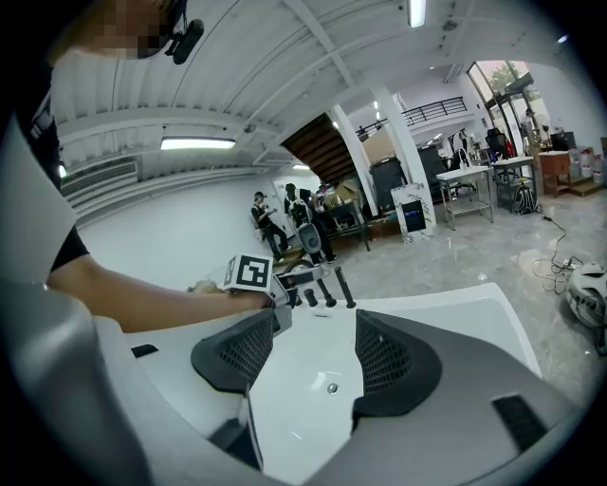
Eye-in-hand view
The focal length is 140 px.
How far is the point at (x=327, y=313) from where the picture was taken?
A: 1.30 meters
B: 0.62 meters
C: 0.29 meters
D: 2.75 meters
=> B
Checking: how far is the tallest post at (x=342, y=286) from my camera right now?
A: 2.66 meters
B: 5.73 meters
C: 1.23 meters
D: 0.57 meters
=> D
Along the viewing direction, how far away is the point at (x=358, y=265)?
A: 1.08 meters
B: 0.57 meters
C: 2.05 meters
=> C
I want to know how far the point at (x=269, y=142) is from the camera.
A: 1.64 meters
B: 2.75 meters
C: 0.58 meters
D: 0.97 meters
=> B
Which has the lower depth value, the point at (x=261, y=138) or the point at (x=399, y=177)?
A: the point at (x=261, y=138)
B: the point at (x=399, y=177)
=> B
